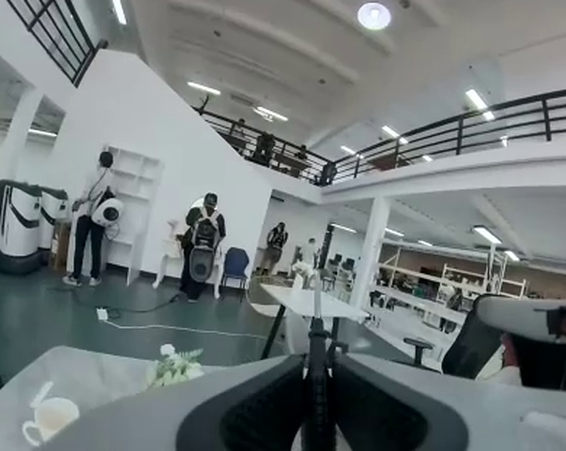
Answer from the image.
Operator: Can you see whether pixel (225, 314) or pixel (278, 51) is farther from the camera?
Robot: Pixel (278, 51) lies farther out.
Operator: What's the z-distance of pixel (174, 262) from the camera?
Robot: Close to 3.51 metres.
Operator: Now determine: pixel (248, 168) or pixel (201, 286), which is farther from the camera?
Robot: My answer is pixel (248, 168).
